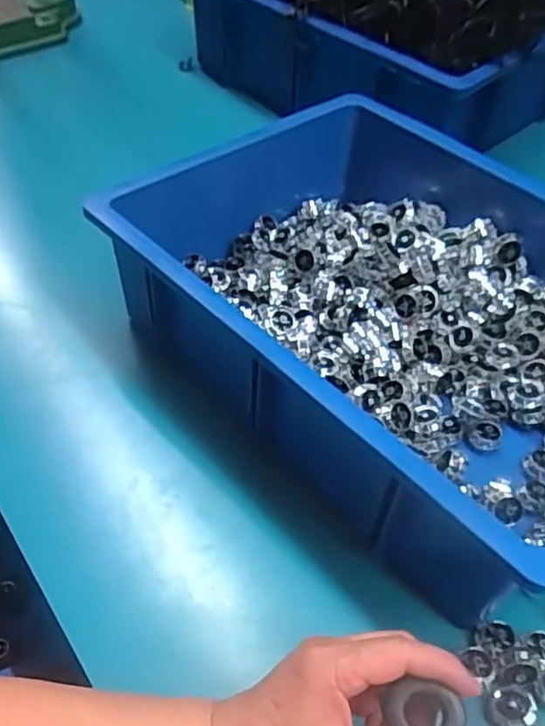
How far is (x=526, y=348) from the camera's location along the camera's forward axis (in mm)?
576

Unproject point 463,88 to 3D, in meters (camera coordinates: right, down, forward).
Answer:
(0.187, -0.260, 0.777)

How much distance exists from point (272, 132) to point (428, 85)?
214 mm

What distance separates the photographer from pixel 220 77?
1086 millimetres

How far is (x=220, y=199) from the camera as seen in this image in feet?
2.180

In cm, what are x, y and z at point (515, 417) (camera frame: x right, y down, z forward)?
(19.0, 5.5, 53.4)

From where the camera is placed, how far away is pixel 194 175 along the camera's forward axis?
0.626m

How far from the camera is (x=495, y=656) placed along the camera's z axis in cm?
38.0

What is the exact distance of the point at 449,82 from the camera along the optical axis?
78.2 cm

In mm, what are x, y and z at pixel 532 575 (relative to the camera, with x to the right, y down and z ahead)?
(129, 112, 315)

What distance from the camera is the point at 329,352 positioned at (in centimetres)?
54.4

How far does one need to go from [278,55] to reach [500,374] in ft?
1.951

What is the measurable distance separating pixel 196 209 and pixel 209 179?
0.028 m

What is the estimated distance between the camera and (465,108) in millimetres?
794

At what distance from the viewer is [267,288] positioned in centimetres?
60.9
